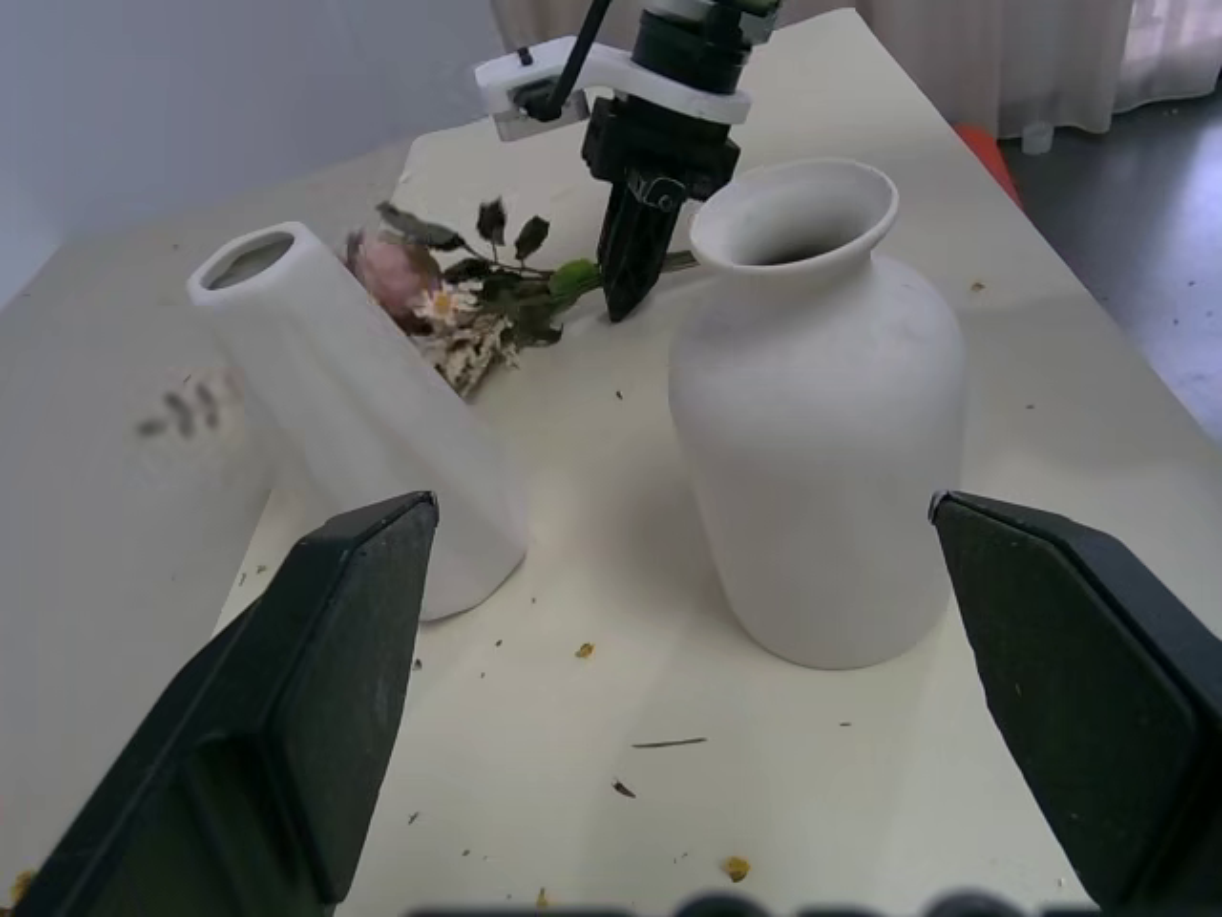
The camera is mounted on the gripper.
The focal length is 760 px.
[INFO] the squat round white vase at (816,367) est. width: 7 cm
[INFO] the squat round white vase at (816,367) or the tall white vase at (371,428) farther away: the tall white vase
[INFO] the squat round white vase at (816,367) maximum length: 14 cm
